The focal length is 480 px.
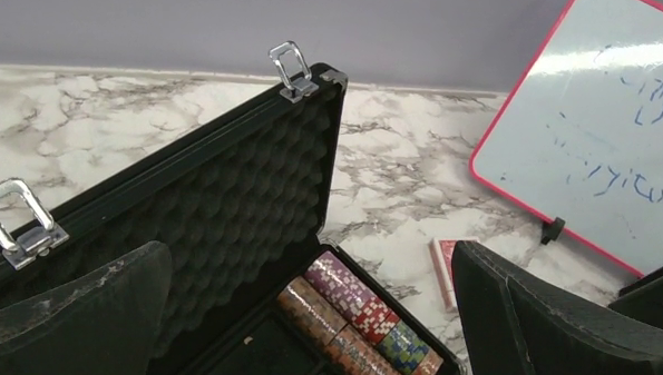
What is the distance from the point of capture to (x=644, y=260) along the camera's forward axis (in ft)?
2.03

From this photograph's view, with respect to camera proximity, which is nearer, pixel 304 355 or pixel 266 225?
pixel 266 225

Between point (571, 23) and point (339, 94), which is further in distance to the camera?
point (571, 23)

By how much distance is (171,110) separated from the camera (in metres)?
0.62

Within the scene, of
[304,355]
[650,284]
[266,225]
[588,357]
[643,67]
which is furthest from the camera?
[643,67]

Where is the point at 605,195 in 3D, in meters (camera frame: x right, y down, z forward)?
(0.359, 0.010, 0.623)

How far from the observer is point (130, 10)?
1.890ft

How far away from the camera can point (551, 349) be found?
0.08m

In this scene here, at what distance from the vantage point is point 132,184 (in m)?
0.28

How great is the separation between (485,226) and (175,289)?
16.68 inches

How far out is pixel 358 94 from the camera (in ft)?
2.38

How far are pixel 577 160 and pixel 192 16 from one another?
52.8 centimetres

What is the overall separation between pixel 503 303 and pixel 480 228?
559 mm

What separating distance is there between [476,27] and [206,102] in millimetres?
400

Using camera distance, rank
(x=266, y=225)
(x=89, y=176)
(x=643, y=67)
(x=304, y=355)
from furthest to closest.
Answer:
1. (x=643, y=67)
2. (x=89, y=176)
3. (x=304, y=355)
4. (x=266, y=225)

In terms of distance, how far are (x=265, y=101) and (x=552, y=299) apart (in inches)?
10.81

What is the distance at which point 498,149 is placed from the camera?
654 mm

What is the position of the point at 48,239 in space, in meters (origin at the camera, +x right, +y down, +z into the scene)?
(-0.142, 0.026, 0.241)

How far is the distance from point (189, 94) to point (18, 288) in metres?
0.43

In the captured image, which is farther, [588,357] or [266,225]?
[266,225]

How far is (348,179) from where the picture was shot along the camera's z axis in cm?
62.9

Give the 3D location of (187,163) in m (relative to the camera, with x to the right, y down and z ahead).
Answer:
(-0.089, -0.015, 0.298)

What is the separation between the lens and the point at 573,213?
2.087 ft
